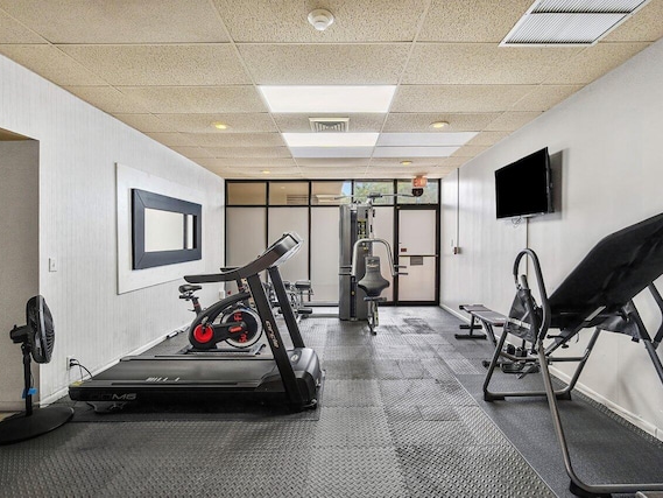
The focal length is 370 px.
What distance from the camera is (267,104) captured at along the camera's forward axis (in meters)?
3.45

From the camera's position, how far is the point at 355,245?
563cm

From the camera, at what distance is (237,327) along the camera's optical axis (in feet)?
14.1

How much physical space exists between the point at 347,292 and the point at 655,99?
4.51 metres

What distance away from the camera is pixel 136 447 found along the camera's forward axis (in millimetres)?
2465

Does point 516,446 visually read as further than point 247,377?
No

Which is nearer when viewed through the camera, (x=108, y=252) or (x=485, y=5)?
(x=485, y=5)

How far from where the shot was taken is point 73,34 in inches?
91.7

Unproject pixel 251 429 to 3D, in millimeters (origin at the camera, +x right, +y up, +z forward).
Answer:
(-566, -1279, 2660)

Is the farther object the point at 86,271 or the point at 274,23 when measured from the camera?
the point at 86,271

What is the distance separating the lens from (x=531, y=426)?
2606 mm

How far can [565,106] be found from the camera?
10.8 feet

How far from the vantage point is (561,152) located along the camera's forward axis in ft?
11.0

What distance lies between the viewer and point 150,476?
2.17 m

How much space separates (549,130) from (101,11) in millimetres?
3685

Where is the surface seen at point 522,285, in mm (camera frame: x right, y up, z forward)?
(1211, -228, 2307)

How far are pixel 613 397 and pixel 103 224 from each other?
4.68m

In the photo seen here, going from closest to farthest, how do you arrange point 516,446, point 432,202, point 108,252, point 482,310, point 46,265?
1. point 516,446
2. point 46,265
3. point 108,252
4. point 482,310
5. point 432,202

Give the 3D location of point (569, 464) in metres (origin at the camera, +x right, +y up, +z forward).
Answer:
(1.26, -1.14, 1.92)

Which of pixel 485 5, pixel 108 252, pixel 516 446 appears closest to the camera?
pixel 485 5

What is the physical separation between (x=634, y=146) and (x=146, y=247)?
15.8 feet

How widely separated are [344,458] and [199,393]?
1.31m

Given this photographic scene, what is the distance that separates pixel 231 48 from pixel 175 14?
412 millimetres
